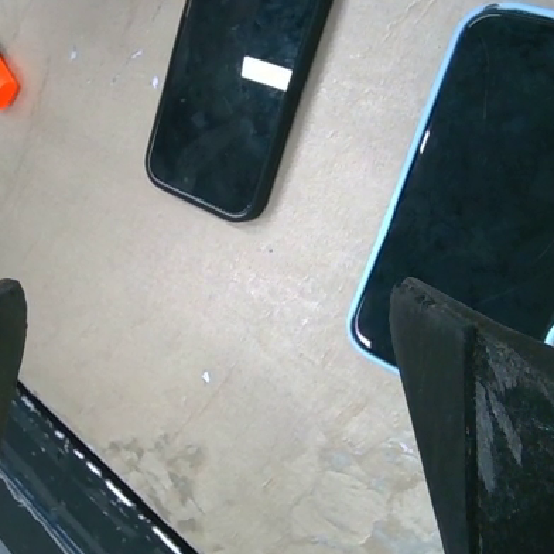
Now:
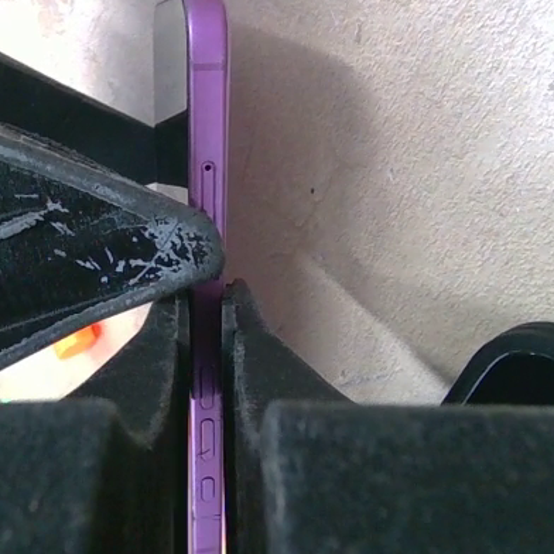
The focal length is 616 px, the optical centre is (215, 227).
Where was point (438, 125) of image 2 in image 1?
out of view
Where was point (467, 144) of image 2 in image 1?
out of view
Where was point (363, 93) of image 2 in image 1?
out of view
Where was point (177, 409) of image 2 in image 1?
on the gripper
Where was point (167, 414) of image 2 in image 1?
on the gripper
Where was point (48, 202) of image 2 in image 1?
out of view
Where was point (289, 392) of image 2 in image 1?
on the gripper
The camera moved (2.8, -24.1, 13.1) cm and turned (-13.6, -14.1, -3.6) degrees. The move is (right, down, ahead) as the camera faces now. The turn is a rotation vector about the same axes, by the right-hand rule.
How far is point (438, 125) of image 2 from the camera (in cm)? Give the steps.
Same point in image 1: out of view, so can't triangulate
Depth ≈ 12.7 cm
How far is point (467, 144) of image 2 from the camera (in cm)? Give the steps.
Same point in image 1: out of view, so can't triangulate
Depth ≈ 12.3 cm
